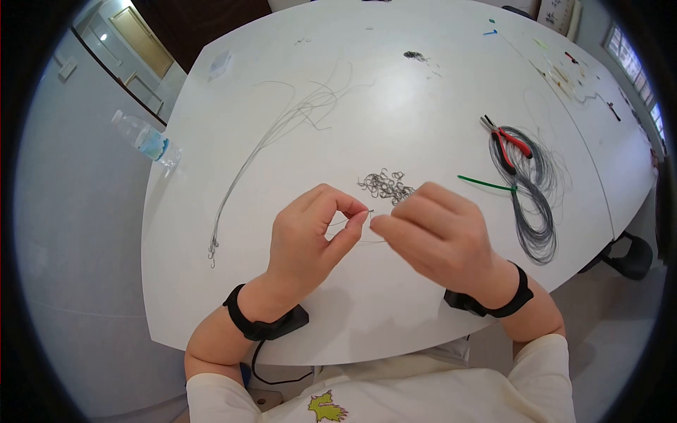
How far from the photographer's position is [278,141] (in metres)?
0.357

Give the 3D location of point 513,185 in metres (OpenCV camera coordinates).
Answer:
(0.280, -0.042, 0.272)

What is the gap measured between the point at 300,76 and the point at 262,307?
0.446m

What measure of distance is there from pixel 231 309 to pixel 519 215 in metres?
0.432

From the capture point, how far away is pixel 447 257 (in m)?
0.131

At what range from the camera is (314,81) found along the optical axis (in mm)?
392

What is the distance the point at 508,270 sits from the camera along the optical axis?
162mm

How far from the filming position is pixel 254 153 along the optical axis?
360 mm

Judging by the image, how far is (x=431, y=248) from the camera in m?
0.136

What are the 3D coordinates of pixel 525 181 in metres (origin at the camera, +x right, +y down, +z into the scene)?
(0.320, -0.052, 0.276)

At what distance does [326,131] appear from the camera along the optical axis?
0.348 meters

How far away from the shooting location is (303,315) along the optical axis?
0.862ft

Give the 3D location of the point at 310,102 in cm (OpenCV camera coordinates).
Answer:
(-6.2, -20.6, 37.3)

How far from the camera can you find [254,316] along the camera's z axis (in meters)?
0.196
